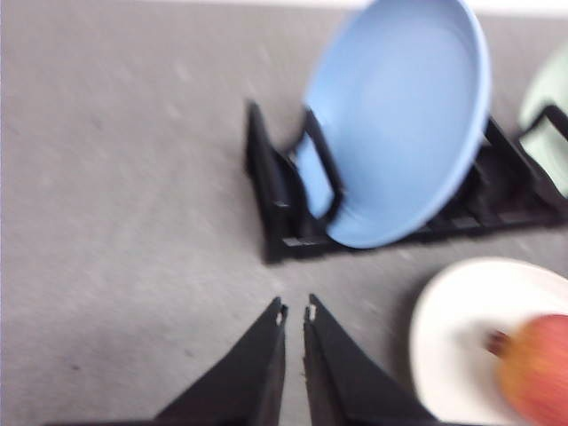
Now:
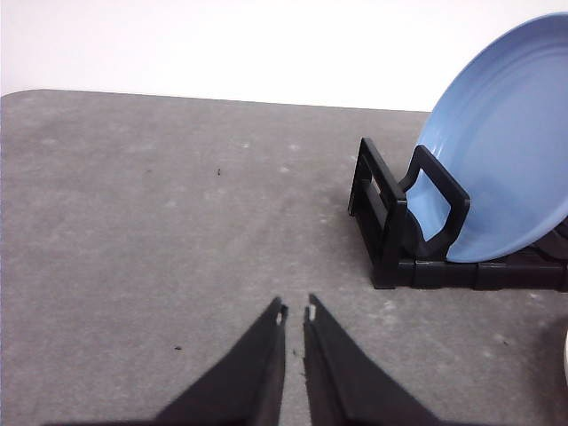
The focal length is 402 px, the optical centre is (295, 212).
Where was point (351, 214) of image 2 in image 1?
[247, 175]
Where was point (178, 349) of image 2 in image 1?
[77, 369]
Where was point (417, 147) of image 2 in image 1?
[308, 112]
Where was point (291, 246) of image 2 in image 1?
[184, 225]
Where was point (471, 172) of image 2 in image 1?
[359, 140]
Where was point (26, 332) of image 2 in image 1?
out of view
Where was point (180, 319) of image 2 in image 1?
[74, 336]
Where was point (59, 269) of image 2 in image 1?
out of view
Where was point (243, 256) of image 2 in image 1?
[134, 246]
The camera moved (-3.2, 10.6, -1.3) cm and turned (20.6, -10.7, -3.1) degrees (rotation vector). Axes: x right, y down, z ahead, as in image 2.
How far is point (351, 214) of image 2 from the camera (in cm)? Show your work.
Match in image 1: (247, 175)
Lens distortion: small
With the camera's turn undone = (247, 175) rotated by (-20.6, 10.7, 3.1) degrees = (321, 322)
Shift in y = 322 − 214 = 108 px
Pixels from centre = 322 − 212 = 110 px
Depth = (focal length × move down − pixels from centre × move ahead) ÷ shift = (402 × 10.6 − 110 × (-1.3)) ÷ 108 = (4261.2 − (-143)) ÷ 108 = 4404.2 ÷ 108 = 40.8 cm
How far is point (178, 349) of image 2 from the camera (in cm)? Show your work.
Match in image 1: (77, 369)
Lens distortion: small
With the camera's turn undone = (77, 369) rotated by (-20.6, 10.7, 3.1) degrees = (117, 533)
Shift in y = 533 − 349 = 184 px
Pixels from centre = 533 − 212 = 321 px
Depth = (focal length × move down − pixels from centre × move ahead) ÷ shift = (402 × 10.6 − 321 × (-1.3)) ÷ 184 = (4261.2 − (-417.3)) ÷ 184 = 4678.5 ÷ 184 = 25.4 cm
